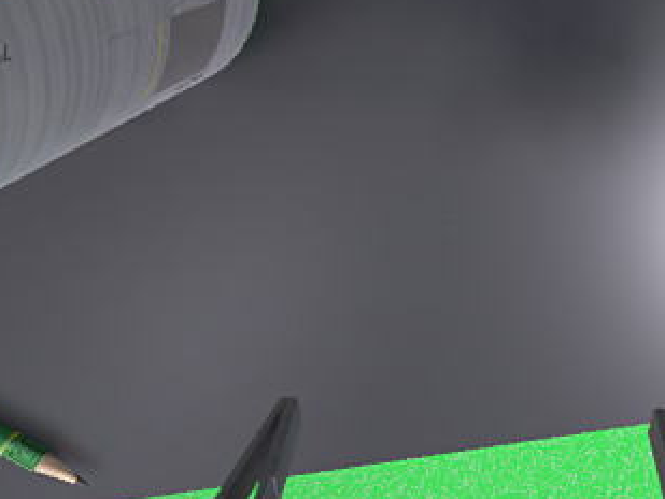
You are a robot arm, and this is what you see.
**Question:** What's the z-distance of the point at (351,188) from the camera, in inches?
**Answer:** 8.5 in.

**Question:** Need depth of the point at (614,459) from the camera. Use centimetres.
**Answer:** 142.9 cm.

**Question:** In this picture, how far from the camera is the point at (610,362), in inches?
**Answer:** 8.3 in.

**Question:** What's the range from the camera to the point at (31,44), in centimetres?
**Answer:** 12.1 cm.

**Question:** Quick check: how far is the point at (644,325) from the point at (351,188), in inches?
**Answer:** 4.1 in.

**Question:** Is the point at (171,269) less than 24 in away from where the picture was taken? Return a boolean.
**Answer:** True

